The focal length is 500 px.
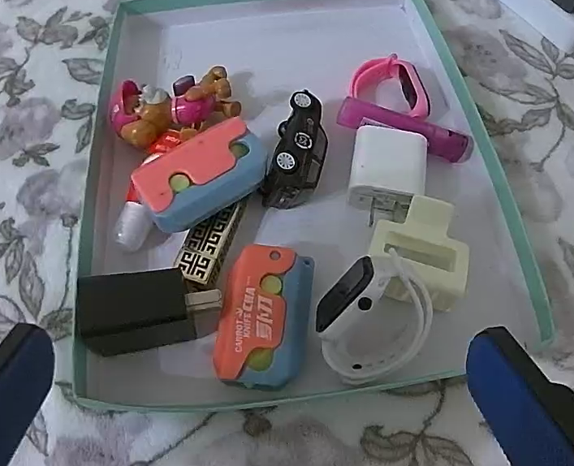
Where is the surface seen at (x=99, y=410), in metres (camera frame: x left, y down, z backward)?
(0.095, 0.094, -0.234)

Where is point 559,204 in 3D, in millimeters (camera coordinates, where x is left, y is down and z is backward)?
(-176, -15, -288)

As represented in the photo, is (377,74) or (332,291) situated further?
(377,74)

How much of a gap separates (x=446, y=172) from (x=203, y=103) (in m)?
0.154

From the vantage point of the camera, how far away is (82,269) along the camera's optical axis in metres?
0.241

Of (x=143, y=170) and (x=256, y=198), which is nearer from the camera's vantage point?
(x=143, y=170)

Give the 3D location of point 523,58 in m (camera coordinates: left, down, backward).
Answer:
(-0.192, -0.134, -0.351)

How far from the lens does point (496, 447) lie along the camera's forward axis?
222 mm

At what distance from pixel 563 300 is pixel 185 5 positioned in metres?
0.338

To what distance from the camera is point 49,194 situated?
11.68 inches

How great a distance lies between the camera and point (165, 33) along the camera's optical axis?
0.362 m

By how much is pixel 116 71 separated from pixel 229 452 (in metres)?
0.258

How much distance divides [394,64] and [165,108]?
0.155 m

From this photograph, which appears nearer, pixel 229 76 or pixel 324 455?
pixel 324 455

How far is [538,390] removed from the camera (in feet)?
0.279

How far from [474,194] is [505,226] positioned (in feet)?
0.103

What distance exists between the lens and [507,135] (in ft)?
1.031

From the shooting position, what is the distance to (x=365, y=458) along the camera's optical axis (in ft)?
0.733

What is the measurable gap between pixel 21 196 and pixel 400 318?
0.811ft

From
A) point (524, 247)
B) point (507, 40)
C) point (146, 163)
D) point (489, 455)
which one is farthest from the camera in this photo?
point (507, 40)

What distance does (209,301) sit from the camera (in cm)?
23.5

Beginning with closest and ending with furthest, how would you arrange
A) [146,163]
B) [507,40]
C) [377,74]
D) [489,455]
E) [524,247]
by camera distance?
[489,455], [524,247], [146,163], [377,74], [507,40]

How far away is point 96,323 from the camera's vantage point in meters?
0.215
